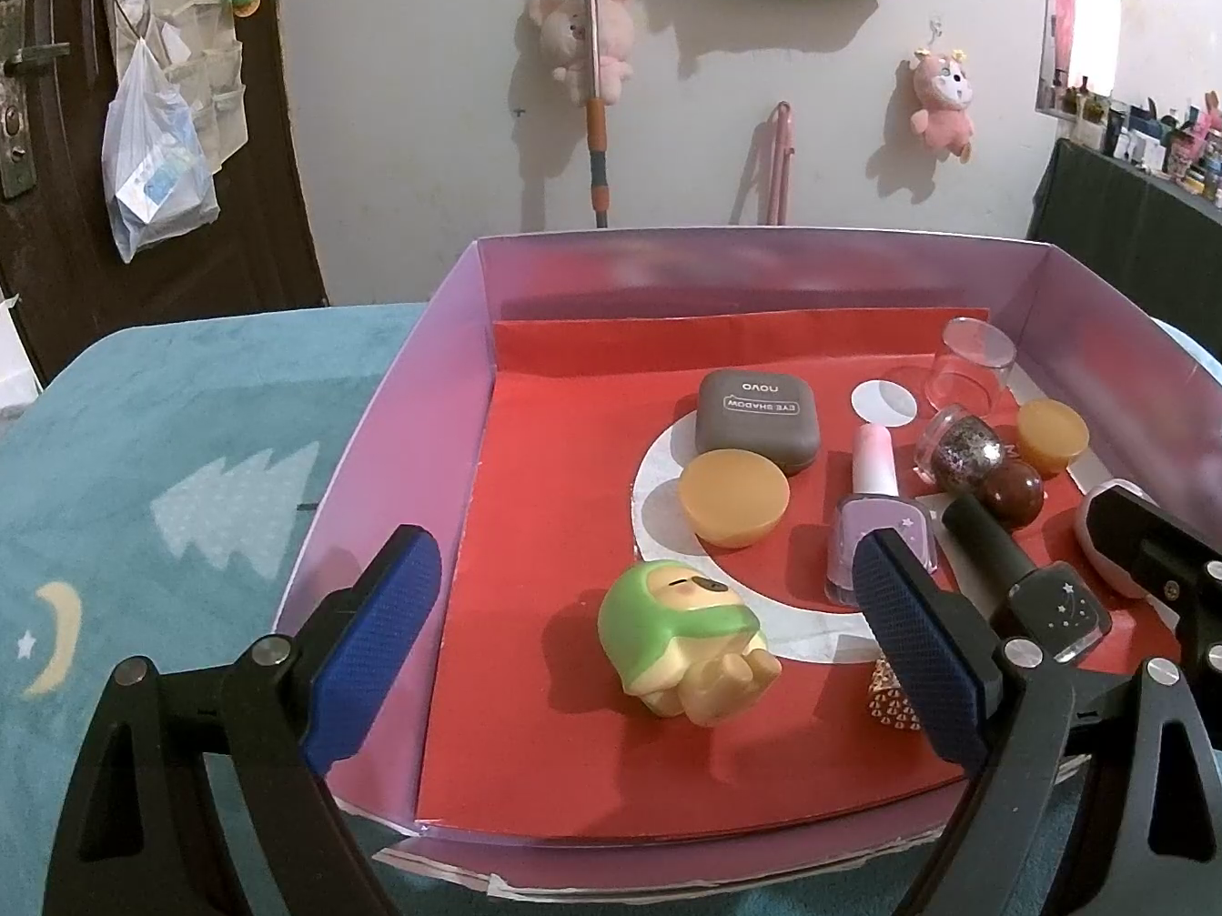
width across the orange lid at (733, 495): 0.037 meters
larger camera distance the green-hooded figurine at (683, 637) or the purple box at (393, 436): The purple box
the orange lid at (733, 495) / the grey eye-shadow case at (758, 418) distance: 0.039 meters
